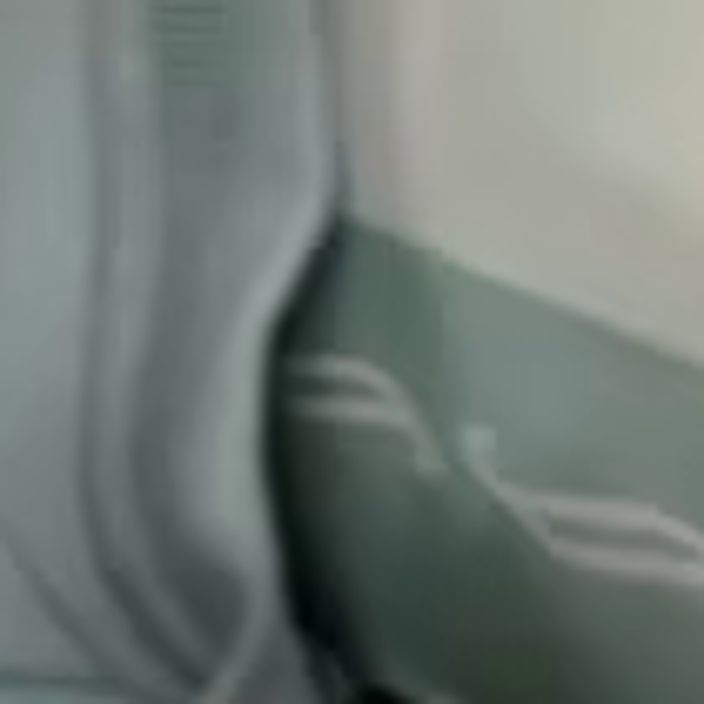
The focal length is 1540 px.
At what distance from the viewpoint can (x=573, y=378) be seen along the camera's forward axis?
0.439 ft

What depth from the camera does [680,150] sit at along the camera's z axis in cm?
12.3

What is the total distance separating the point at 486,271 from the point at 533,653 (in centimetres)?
3.7

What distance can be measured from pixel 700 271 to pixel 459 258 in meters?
0.02

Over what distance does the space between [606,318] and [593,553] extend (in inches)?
0.85

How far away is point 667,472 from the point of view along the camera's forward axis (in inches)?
5.17

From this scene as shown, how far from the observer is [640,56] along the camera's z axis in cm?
12.3

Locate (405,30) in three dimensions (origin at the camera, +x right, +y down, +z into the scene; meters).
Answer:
(0.004, -0.027, 0.135)

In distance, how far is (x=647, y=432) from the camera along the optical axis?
132 millimetres

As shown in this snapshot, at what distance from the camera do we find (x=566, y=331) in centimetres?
13.3

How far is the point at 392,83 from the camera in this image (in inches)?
5.34

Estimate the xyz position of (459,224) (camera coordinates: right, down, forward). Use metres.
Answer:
(0.009, -0.011, 0.136)

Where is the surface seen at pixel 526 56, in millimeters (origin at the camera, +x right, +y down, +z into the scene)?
(14, -24, 130)

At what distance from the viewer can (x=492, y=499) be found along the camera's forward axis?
0.14 metres

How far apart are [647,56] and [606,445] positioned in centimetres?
3.2

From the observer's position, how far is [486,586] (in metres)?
0.15
